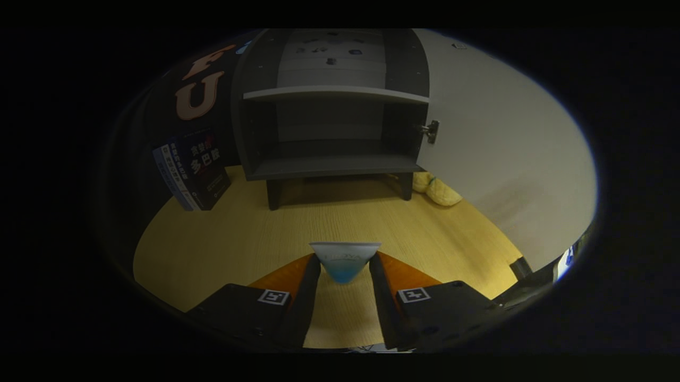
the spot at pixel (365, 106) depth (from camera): 567 millimetres.
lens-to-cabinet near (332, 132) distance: 624 millimetres.
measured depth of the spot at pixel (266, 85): 347 millimetres.
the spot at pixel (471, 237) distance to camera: 312 millimetres.
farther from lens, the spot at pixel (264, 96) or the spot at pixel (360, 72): The spot at pixel (360, 72).
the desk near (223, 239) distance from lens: 303 millimetres.
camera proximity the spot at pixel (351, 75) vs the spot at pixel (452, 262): The spot at pixel (452, 262).
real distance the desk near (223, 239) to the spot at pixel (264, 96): 356 millimetres.
